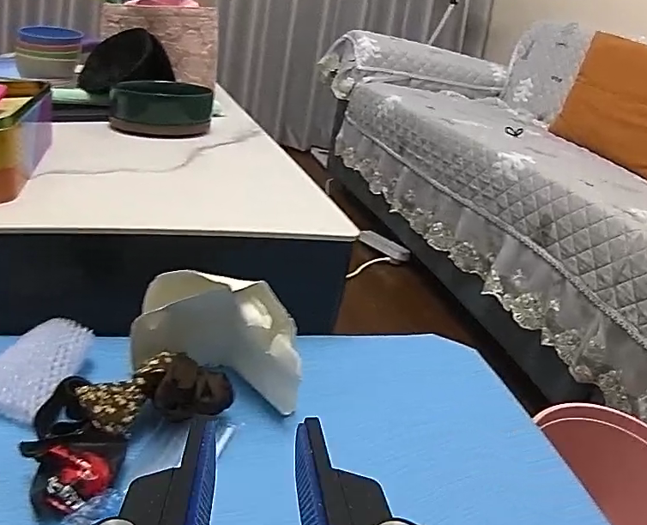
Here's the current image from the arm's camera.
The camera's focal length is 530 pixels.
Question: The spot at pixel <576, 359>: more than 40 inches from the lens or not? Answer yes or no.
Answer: No

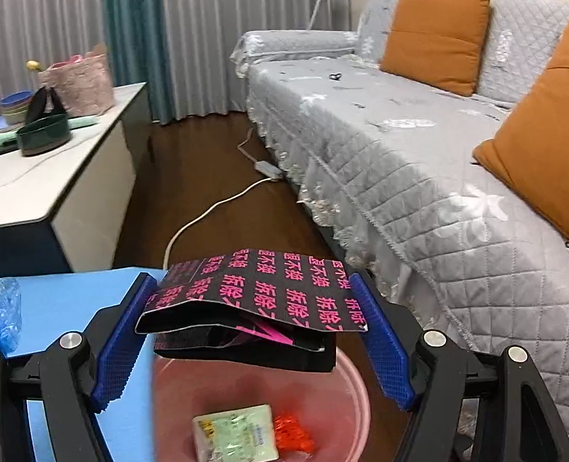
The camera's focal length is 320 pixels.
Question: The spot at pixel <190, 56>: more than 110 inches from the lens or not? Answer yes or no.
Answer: No

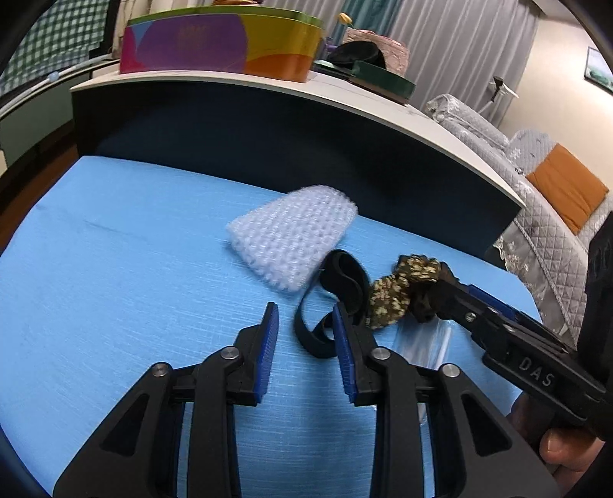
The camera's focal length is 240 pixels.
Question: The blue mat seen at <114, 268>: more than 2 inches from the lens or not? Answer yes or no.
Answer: Yes

